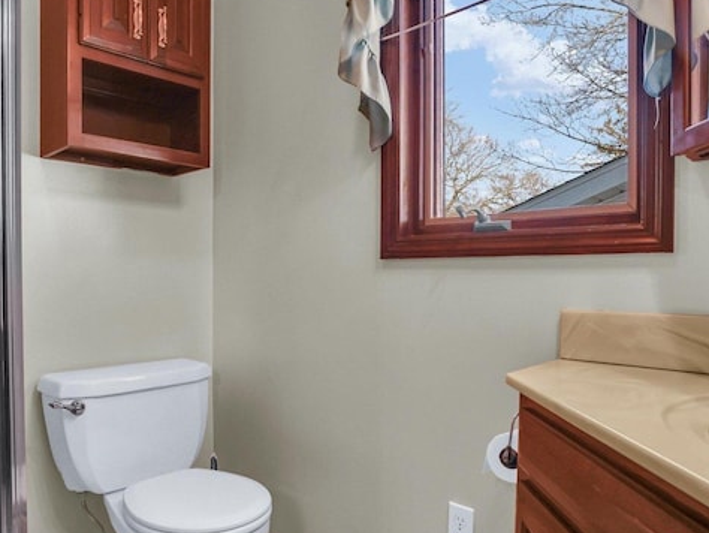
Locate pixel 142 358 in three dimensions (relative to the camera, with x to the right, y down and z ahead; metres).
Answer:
(-0.77, 0.33, 1.94)

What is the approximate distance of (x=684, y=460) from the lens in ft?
1.77

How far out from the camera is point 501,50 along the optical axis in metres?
1.53

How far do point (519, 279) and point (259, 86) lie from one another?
120 cm

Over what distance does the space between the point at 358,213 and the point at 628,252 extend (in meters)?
0.76

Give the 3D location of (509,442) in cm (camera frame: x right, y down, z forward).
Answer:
(35, 40, 126)

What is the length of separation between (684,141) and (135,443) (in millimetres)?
1631

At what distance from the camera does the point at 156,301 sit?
199 cm

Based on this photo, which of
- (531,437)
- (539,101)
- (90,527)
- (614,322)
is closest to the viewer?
(531,437)

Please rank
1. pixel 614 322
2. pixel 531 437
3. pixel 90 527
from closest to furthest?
1. pixel 531 437
2. pixel 614 322
3. pixel 90 527

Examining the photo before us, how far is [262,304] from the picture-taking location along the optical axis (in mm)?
1977

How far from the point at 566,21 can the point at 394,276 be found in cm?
80

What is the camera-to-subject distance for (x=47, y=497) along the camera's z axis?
173cm

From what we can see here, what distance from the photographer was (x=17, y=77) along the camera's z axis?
111 centimetres

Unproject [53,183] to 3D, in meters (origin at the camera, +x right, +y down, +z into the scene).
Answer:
(-0.99, -0.27, 1.74)

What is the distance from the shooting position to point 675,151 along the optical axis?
112cm

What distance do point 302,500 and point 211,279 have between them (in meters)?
0.90

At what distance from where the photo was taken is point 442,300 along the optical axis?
1.51m

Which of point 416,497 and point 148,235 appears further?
point 148,235

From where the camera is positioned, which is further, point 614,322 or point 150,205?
point 150,205

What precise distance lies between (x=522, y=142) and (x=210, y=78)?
1.08 meters

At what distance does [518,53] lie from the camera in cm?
150

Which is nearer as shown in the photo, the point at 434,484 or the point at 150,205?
the point at 434,484
